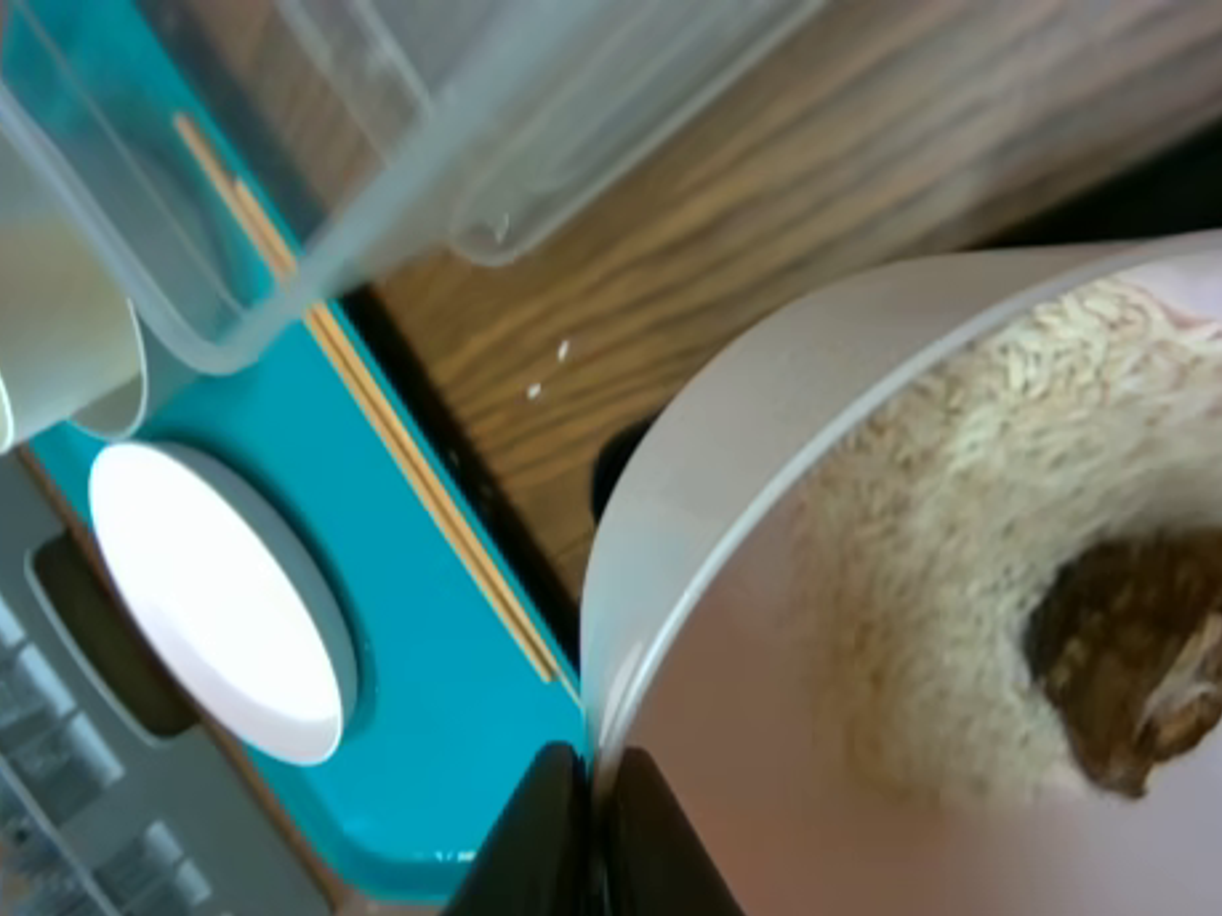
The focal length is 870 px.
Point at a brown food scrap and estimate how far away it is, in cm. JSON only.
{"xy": [1188, 616], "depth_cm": 12.6}
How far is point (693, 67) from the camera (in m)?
0.200
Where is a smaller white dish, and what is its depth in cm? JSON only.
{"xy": [211, 563], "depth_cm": 44.4}
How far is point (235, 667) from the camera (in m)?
0.475
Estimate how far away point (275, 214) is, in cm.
29.1
